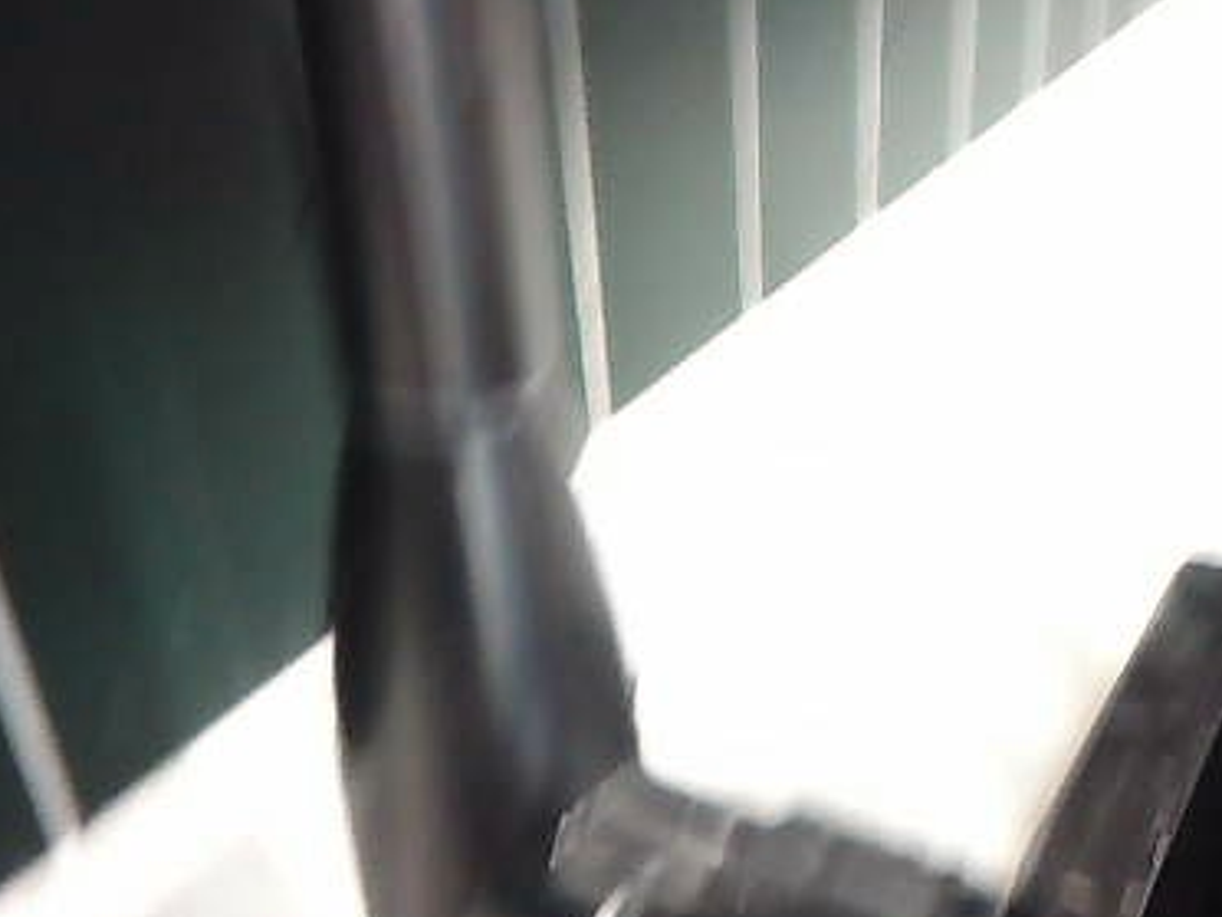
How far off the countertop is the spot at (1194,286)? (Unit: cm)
0.0 cm

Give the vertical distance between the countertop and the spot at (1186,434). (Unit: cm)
0.0 cm

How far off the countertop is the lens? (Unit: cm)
22.4 cm

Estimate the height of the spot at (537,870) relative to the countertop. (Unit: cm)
9.0 cm

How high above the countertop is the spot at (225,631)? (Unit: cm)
7.5 cm

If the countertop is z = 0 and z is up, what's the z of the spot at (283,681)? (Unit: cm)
5.8 cm

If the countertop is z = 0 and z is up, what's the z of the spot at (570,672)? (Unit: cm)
11.2 cm

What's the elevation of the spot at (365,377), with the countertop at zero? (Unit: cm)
15.3 cm

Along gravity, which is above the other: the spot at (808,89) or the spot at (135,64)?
The spot at (135,64)

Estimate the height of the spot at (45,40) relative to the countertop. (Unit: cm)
17.5 cm

